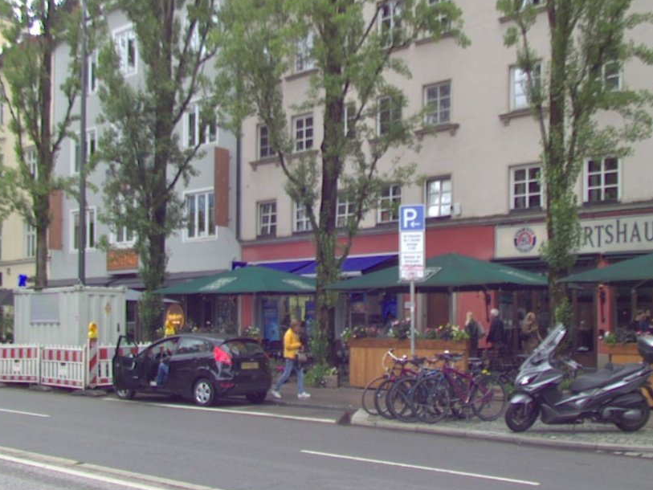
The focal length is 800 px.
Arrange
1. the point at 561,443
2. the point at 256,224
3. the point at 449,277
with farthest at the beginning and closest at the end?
1. the point at 256,224
2. the point at 449,277
3. the point at 561,443

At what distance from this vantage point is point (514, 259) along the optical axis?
23.9m

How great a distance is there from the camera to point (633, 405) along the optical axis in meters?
11.1

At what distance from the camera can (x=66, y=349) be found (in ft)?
64.0

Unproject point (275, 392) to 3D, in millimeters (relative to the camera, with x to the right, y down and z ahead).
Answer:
(-1119, 3090, 17118)

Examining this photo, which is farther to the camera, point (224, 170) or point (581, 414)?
point (224, 170)

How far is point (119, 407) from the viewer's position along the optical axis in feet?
53.9

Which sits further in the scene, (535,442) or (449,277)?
(449,277)

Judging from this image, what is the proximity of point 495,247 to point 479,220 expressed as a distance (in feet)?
3.31

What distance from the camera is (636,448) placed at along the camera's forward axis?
10.3 m

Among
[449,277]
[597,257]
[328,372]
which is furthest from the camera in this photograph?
[597,257]

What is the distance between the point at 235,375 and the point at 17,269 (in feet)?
101

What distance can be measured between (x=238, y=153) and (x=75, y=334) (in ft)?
46.8

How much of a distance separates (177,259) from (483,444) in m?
24.7

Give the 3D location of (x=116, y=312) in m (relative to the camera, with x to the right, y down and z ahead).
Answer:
(-5.27, 1.65, 20.00)

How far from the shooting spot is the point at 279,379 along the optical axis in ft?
55.8

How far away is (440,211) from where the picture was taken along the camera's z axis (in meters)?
26.0

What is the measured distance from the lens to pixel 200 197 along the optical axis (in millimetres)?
33497

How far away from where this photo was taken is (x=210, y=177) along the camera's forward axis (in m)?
33.1

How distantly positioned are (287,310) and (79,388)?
48.5ft

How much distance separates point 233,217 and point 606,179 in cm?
1396

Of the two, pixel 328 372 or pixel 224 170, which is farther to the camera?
pixel 224 170

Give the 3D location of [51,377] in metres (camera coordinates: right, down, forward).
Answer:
(-6.77, 3.18, 19.44)
